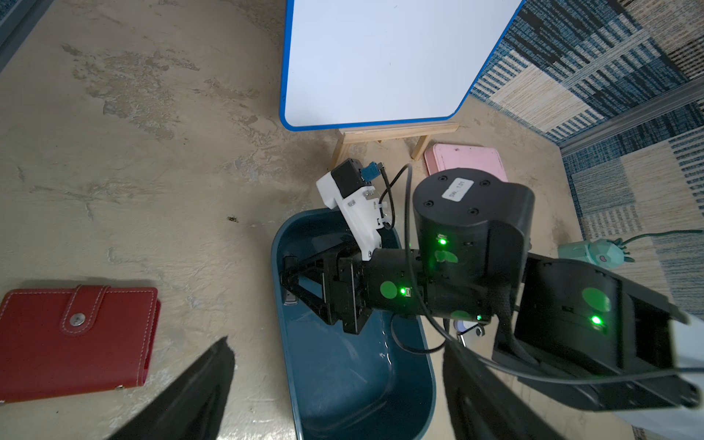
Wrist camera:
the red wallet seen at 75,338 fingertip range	25 cm
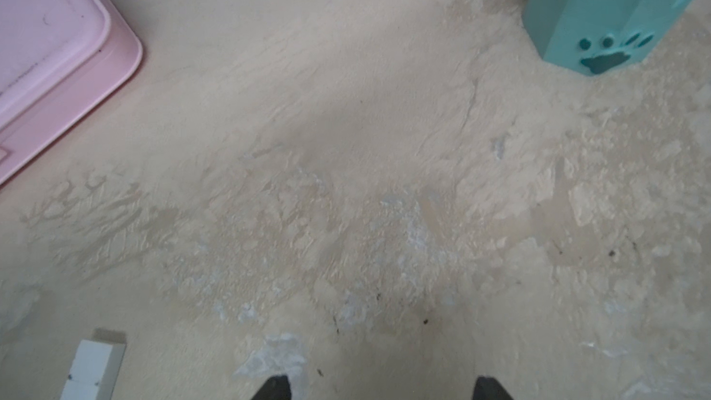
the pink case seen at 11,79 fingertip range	24 cm
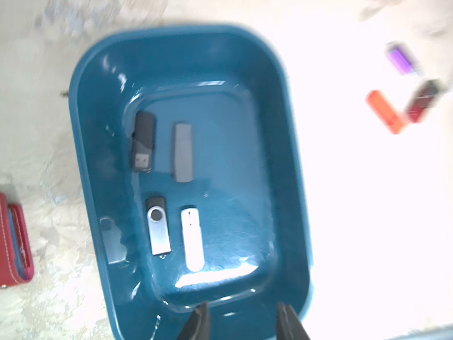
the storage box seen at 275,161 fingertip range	16 cm
